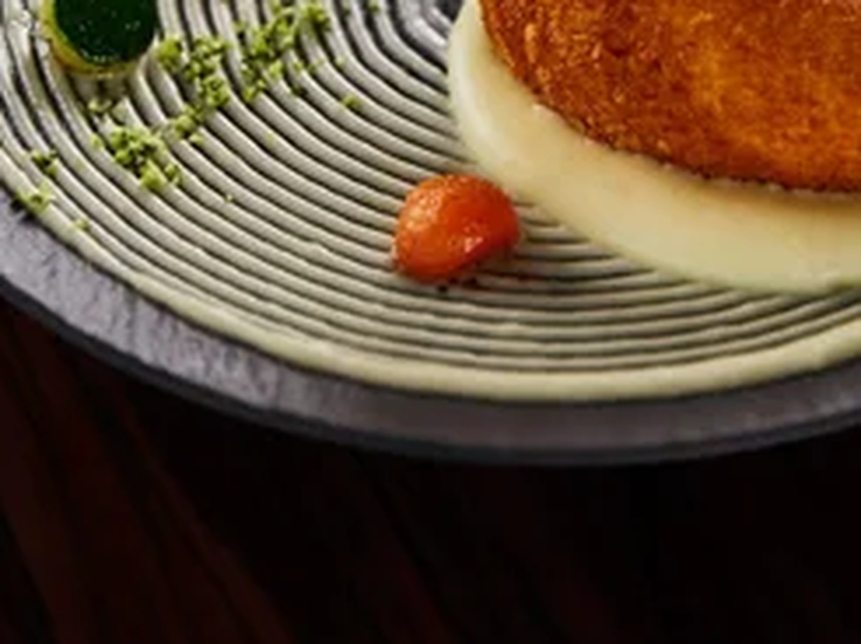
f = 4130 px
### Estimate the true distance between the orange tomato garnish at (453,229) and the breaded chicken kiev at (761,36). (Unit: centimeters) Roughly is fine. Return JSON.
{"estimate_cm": 7}

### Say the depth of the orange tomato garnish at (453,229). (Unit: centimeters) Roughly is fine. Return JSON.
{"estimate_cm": 78}

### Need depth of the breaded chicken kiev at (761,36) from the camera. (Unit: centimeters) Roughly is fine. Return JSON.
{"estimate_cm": 79}

